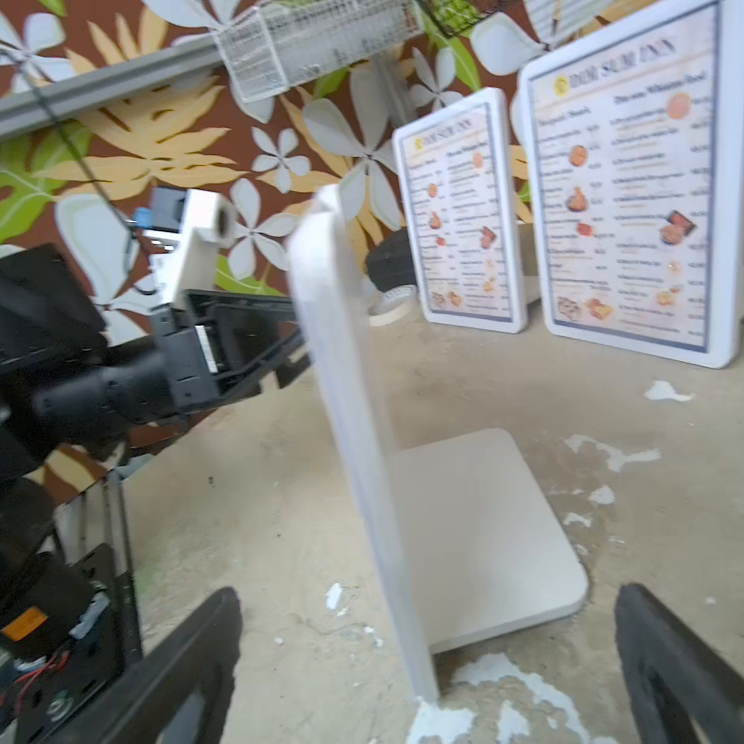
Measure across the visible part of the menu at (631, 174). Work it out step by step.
Physical span ≈ 13.7 cm
Endpoints: (535, 171), (711, 177)
Span in the image = sqrt((711 - 535)^2 + (177 - 171)^2) = 176 px
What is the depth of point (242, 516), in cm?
40.5
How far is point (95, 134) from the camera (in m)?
0.550
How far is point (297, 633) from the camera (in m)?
0.279
